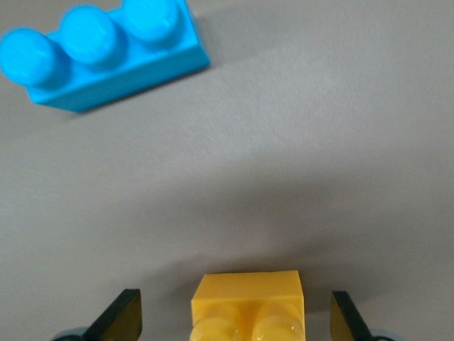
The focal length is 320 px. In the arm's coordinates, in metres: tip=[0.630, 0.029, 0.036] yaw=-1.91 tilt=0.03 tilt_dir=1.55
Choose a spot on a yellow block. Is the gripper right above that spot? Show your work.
Yellow block: at (248, 322)
Going straight down, the gripper lands at: (244, 264)
Error right in the picture ~ 0.004 m
Error up in the picture ~ -0.020 m
Picture right, in the arm's axes = (cos(yaw), sin(yaw)) = (cos(-1.91), sin(-1.91)) = (-0.333, -0.943)
Picture up, in the arm's axes = (-sin(yaw), cos(yaw)) = (0.943, -0.333)
Move = error right * picture right + error up * picture up = 0.004 * (-0.333, -0.943) + (-0.020) * (0.943, -0.333) = (-0.020, 0.003) m
Goal = tip + move = (0.630, 0.029) + (-0.020, 0.003) = (0.610, 0.032) m
Length of the move = sqrt((-0.020)**2 + 0.003**2) = 0.02022 m
Lined up (within 0.02 m)? 0.02022 >= 0.02, so no
